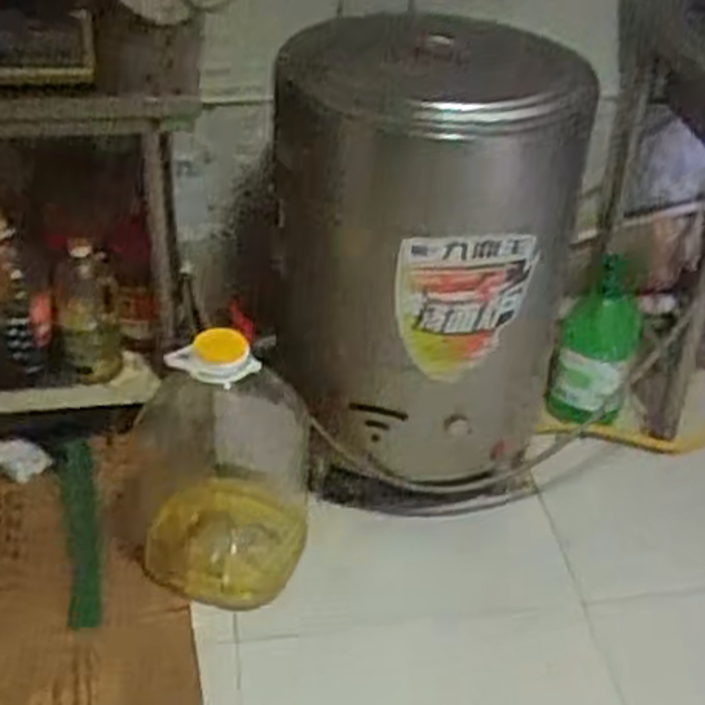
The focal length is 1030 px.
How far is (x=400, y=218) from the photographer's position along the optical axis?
5.163ft

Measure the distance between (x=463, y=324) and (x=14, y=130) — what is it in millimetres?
725

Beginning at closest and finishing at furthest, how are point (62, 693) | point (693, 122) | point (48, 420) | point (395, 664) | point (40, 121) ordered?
point (40, 121), point (62, 693), point (395, 664), point (48, 420), point (693, 122)

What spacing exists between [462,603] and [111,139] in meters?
0.977

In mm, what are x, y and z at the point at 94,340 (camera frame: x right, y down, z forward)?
(-464, -23, 1861)

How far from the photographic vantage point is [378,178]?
1.499m

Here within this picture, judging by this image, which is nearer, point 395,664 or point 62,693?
point 62,693

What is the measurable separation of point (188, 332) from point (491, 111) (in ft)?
2.646

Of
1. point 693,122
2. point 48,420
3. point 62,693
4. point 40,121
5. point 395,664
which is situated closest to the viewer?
point 40,121

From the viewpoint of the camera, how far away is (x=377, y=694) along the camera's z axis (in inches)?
67.23

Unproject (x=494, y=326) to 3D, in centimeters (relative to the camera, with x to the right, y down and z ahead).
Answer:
(22.6, -4.2, 162.8)

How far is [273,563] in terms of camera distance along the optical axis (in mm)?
1772

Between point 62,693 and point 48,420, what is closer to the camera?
point 62,693

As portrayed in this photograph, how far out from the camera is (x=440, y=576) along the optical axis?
6.030 feet

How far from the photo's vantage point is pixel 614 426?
6.829 ft

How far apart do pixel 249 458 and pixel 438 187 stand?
1.948ft

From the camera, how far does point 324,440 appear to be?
1.777 meters

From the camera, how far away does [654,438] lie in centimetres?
210.0

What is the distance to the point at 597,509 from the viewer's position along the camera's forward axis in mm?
1968

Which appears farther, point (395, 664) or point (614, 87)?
point (614, 87)

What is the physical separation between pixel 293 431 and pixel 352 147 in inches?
21.94

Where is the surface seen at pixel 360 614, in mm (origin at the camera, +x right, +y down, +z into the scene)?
(14, 445, 1763)

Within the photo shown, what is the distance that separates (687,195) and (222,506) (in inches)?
47.72
